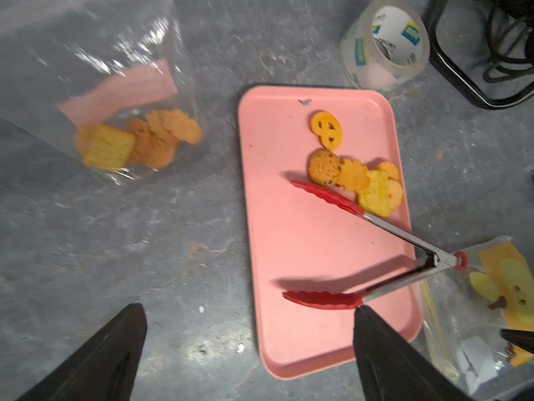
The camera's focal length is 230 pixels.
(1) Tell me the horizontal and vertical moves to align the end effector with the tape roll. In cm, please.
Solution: 20.0 cm right, 12.3 cm up
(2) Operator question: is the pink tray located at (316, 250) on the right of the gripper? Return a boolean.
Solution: true
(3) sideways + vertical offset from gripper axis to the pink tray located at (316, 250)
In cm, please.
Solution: 8.6 cm right, 10.4 cm down
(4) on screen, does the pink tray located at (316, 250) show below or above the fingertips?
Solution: above
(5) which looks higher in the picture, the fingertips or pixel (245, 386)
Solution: the fingertips
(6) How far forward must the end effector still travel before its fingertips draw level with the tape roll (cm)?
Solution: 32.7 cm
